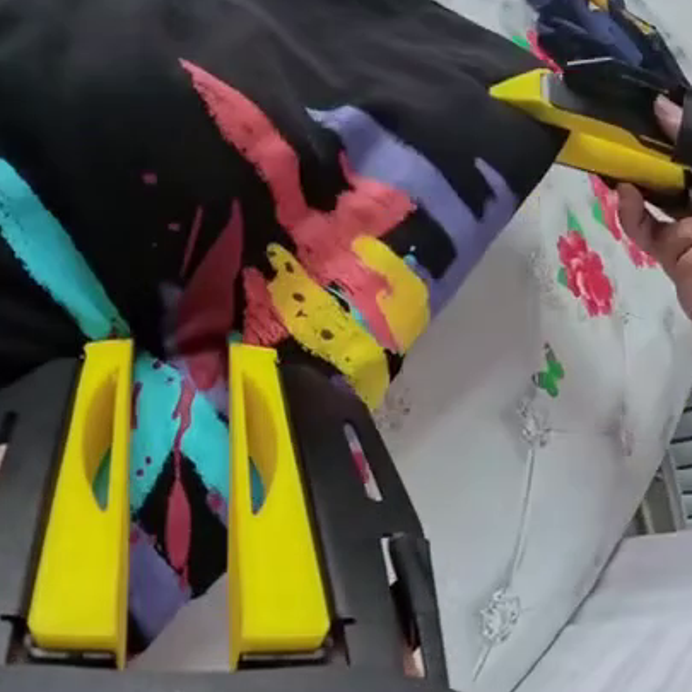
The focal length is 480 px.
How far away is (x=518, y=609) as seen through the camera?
261 millimetres

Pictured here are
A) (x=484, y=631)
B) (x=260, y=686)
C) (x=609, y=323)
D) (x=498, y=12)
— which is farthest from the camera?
(x=498, y=12)

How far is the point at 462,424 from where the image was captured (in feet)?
0.90

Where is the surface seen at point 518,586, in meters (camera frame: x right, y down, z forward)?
(0.110, 0.138, 0.265)

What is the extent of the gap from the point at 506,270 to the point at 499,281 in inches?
0.56

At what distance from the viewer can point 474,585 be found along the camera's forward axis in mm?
248

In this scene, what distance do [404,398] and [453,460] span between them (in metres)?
0.04

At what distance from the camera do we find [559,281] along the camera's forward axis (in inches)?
14.82

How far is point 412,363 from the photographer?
0.873 feet

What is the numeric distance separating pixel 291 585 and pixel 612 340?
0.41 metres

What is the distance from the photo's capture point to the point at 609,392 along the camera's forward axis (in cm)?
37.1

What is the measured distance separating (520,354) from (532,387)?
2.2cm

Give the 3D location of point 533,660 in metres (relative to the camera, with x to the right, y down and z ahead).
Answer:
(0.130, 0.187, 0.259)

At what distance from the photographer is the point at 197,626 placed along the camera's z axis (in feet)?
0.56

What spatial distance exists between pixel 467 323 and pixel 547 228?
0.16m

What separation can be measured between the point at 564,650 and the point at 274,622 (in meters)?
0.30

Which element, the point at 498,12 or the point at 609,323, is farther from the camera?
the point at 498,12

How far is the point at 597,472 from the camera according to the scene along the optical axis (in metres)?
0.33

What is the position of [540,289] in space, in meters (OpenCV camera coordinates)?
(0.148, -0.041, 0.357)

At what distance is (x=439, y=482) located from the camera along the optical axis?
0.25 metres

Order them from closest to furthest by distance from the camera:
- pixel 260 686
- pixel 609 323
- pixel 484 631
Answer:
pixel 260 686 < pixel 484 631 < pixel 609 323

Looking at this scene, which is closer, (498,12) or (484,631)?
(484,631)
